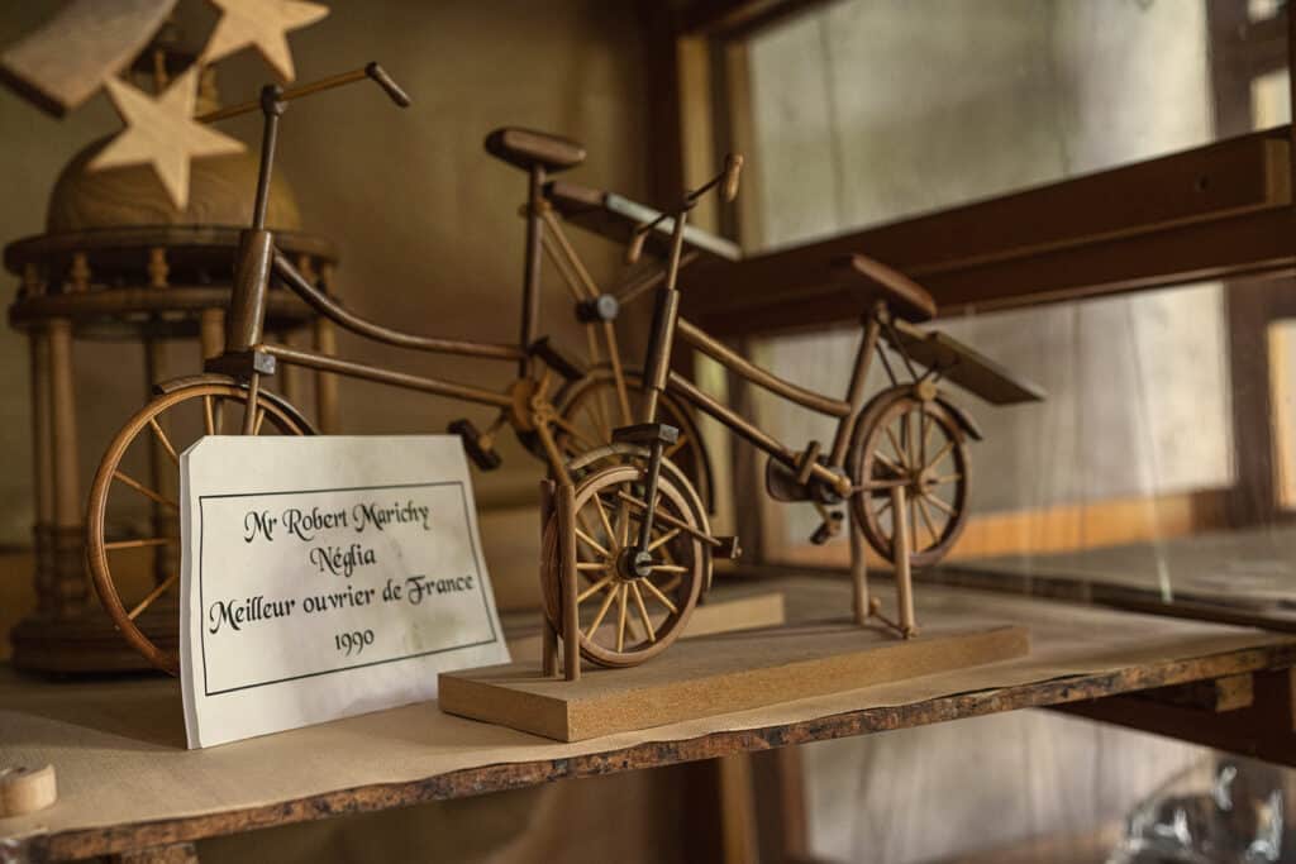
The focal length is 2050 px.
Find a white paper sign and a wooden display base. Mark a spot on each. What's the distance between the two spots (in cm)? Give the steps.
White paper sign: at (325, 581), depth ≈ 69.7 cm
Wooden display base: at (719, 676), depth ≈ 68.2 cm
Offset in the image plane ≈ 13.7 cm
Depth offset = 69.7 - 68.2 = 1.5 cm
Straight-line distance = sqrt(offset in the image plane^2 + depth offset^2) = sqrt(13.7^2 + 1.5^2) = 13.8 cm
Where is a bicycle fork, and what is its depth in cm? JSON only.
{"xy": [652, 396], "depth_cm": 71.3}
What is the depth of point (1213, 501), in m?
0.855
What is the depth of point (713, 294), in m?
1.066
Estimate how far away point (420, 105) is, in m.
1.033
